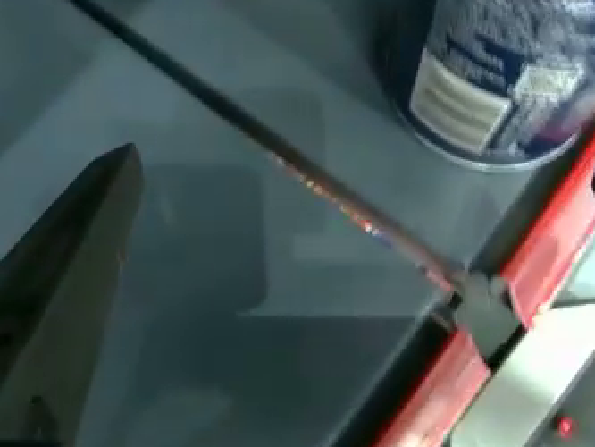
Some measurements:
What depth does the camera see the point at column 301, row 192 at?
Roughly 183 millimetres.
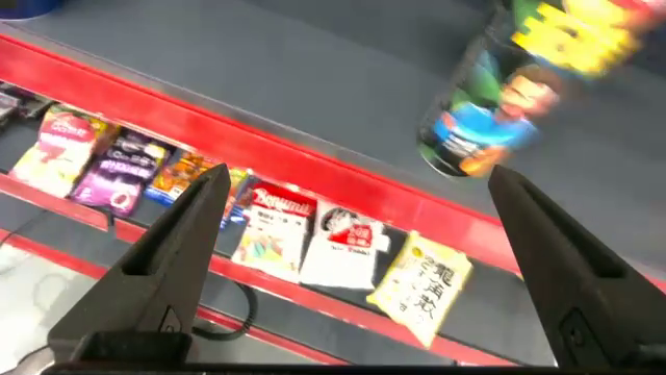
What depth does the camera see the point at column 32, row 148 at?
Roughly 657 millimetres.
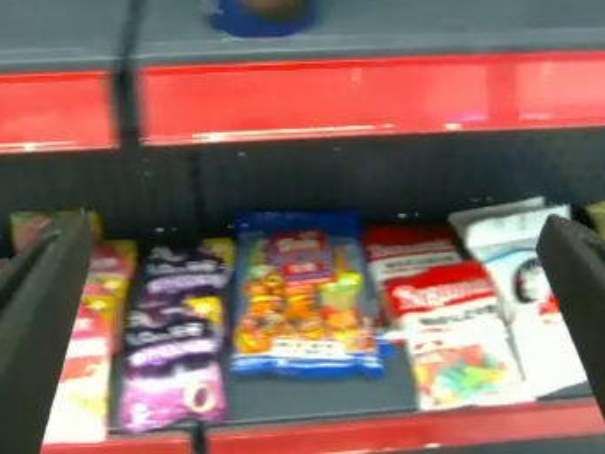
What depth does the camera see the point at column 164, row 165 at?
Roughly 717 millimetres.
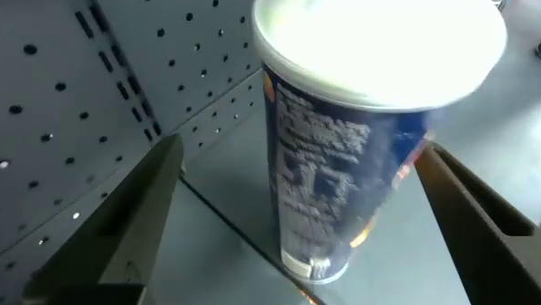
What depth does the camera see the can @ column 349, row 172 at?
Roughly 112 millimetres.
